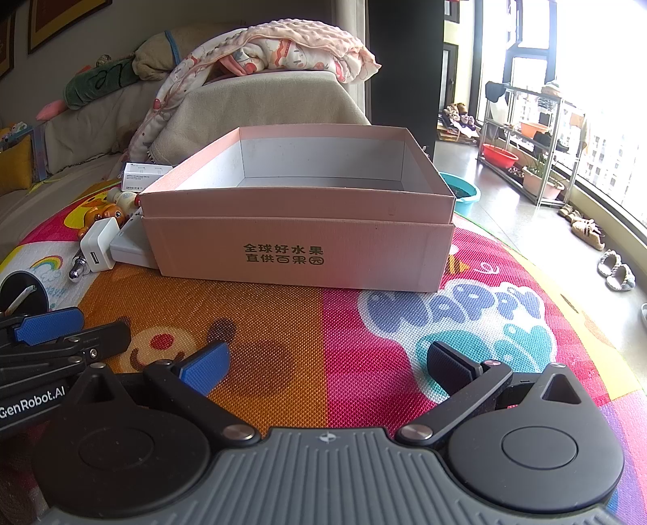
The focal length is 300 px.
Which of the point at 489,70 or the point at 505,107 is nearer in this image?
the point at 505,107

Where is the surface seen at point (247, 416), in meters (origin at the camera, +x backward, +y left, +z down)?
(-0.125, 0.037, 0.067)

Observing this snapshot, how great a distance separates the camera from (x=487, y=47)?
2363 millimetres

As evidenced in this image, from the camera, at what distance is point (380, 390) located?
0.455 ft

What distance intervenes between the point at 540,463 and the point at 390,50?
0.98m

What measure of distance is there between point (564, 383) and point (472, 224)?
0.836ft

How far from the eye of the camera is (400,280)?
187 mm

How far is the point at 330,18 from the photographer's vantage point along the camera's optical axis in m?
0.57

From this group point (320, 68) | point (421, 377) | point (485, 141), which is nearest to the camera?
point (421, 377)

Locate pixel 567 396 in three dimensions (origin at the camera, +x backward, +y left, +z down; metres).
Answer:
(-0.061, -0.070, 0.036)

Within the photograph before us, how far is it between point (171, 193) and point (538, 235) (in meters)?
1.72

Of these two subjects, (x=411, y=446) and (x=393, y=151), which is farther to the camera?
(x=393, y=151)

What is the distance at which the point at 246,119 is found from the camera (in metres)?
0.41

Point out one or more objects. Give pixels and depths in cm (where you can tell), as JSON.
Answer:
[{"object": "metal rack", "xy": [523, 140]}, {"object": "open pink cardboard box", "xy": [299, 259], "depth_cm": 18.1}, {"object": "white USB charger", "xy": [97, 246], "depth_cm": 19.3}, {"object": "teal basin", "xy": [465, 194]}]

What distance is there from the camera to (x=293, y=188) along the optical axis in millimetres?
155

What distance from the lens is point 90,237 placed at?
0.19 metres

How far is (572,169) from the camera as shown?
4.802 ft

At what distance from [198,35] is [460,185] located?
1374mm
